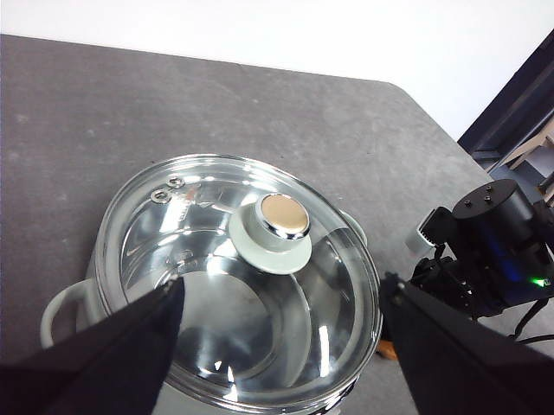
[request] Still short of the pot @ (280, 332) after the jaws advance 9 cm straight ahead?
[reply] yes
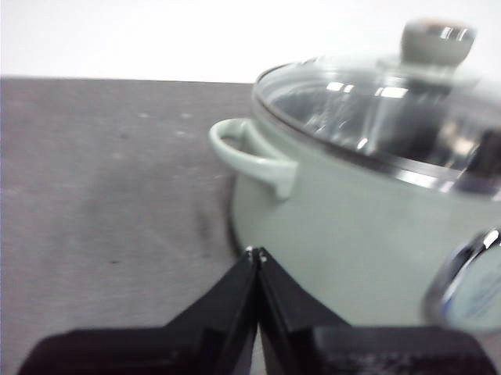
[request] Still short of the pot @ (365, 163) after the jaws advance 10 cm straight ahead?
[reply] no
